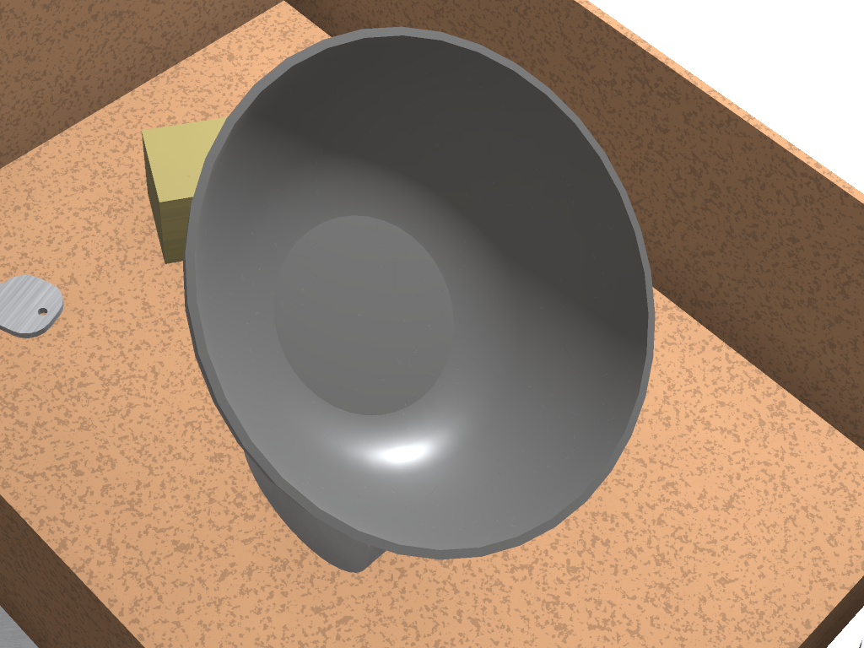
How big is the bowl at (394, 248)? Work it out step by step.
Real size: about 17.3 cm
Endpoints: (292, 56), (544, 531)
Size in the image = sqrt((544 - 292)^2 + (531 - 56)^2) = 538 px
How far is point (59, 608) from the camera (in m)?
0.478
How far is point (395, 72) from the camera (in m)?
0.511
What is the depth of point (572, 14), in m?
0.601
